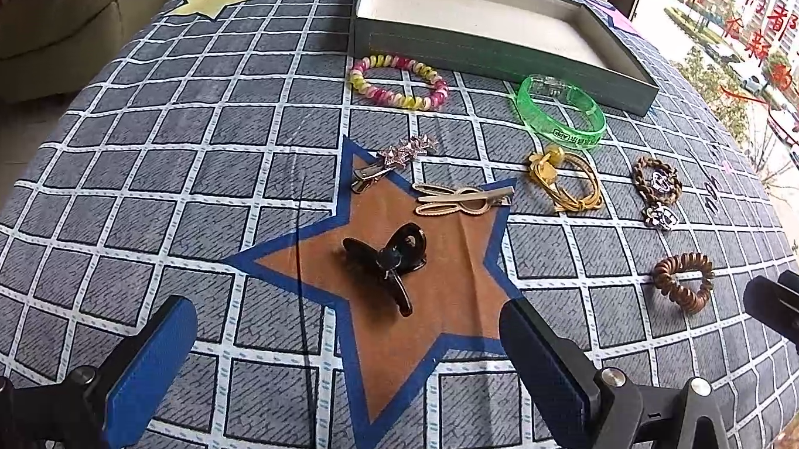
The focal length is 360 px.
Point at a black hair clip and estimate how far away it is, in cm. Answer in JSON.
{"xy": [402, 255], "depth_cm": 14.8}
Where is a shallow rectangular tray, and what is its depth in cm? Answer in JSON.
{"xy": [441, 17], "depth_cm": 33.4}
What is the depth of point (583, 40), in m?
0.345
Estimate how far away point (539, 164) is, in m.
0.193
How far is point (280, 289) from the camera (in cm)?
15.4
